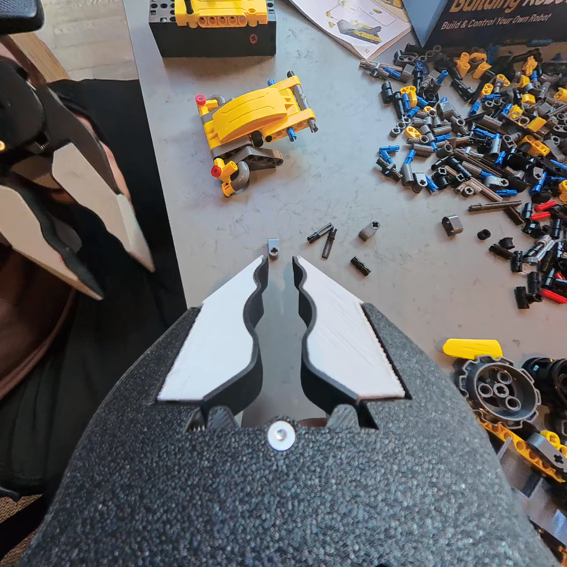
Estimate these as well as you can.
Would you say point (366,338) is behind point (9,129), depth-wise, from the camera's view?
No.
Pick the farther one: point (361,118) or point (286,395). Reply in plain English.
Farther: point (361,118)
depth of point (489,322)
Measure in centimeters. Reply in plain English.
The depth is 16.7 centimetres.
What's the range from the camera to point (554,15)? Measure in centimeters. Reply in plain English.
Looks like 22.0 centimetres.
